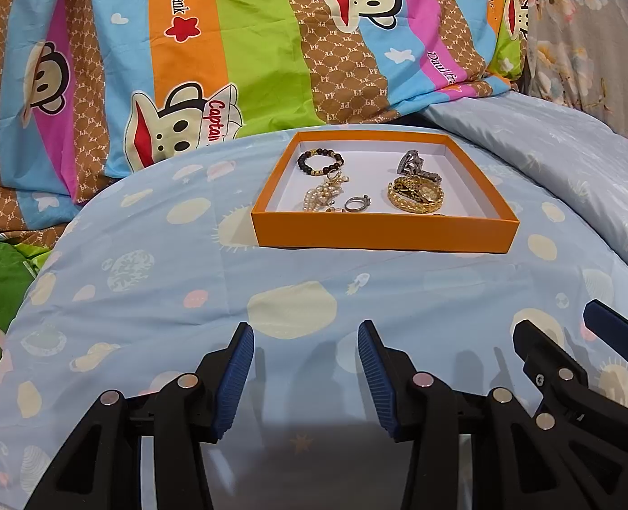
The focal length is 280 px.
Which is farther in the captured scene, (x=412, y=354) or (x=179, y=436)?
(x=412, y=354)

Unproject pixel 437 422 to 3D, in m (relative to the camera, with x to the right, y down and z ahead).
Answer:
(0.033, 0.044, 0.058)

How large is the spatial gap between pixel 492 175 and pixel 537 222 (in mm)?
104

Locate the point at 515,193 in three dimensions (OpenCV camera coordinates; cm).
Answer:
(23.9, -7.3, 25.8)

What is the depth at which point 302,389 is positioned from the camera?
131mm

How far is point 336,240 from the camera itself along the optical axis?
20.2 centimetres

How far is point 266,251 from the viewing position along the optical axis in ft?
0.692

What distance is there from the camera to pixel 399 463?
97 mm

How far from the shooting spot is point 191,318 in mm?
167

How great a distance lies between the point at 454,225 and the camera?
0.179 meters

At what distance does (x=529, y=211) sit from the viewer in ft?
0.753

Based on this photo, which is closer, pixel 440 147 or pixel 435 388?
pixel 435 388

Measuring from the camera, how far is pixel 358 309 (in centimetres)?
16.5

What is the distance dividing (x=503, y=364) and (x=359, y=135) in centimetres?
31.5

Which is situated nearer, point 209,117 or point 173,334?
point 173,334

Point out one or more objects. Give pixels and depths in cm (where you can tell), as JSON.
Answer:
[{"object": "striped cartoon-monkey quilt", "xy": [214, 52], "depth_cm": 37.5}, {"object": "orange box", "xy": [383, 233], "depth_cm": 19.3}, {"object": "pale blue duvet", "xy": [575, 156]}, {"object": "dark bead bracelet", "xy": [320, 163]}, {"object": "gold watch", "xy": [417, 193], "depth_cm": 24.6}, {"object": "silver ring", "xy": [356, 204]}]

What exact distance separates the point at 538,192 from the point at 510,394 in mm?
324

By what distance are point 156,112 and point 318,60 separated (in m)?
0.313
